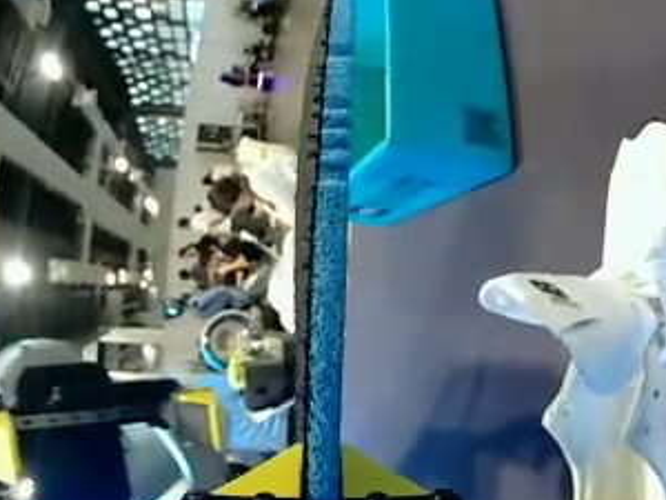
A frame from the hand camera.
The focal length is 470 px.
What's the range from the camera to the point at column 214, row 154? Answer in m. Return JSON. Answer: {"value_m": 7.043}
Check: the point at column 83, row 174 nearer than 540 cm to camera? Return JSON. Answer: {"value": false}
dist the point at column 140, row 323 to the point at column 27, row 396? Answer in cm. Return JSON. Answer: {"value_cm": 753.4}
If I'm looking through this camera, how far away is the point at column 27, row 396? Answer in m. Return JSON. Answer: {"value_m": 0.219}
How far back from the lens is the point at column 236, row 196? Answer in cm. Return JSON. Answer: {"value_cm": 226.6}
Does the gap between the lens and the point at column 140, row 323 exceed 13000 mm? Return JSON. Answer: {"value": false}
